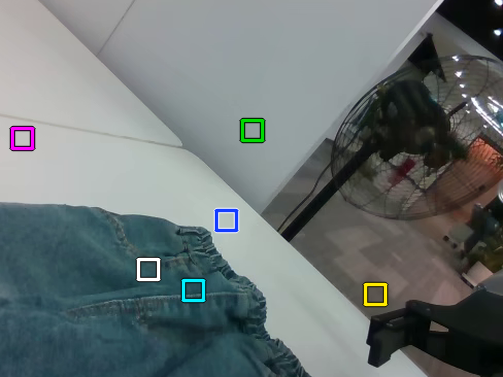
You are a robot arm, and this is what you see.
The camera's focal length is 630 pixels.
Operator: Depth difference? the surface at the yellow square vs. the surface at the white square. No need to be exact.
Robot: about 294 cm
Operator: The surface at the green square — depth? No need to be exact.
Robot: about 94 cm
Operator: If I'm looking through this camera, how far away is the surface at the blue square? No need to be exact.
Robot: about 79 cm
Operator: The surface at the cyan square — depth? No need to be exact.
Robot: about 47 cm
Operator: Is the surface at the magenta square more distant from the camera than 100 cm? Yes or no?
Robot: no
